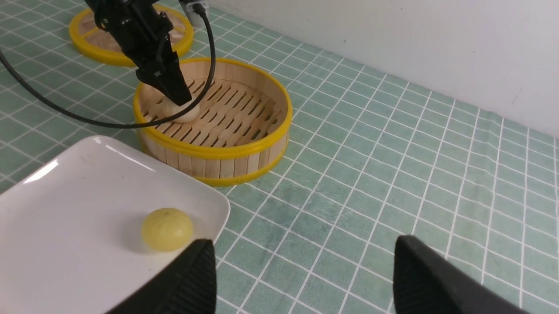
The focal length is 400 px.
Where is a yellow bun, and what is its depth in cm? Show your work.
Location: (167, 229)
Edges: (142, 229), (193, 229)
Apparent span = 193 - 142 = 51 px
Actual span ≈ 5.5 cm
Depth = focal length × actual span / apparent span = 400 × 5.5 / 51 = 43.1 cm
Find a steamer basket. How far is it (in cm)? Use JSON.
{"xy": [208, 157], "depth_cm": 50.7}
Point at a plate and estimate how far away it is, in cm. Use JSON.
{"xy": [78, 261], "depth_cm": 43.5}
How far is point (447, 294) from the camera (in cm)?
8.3
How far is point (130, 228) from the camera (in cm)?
47.3
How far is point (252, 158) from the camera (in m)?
0.533
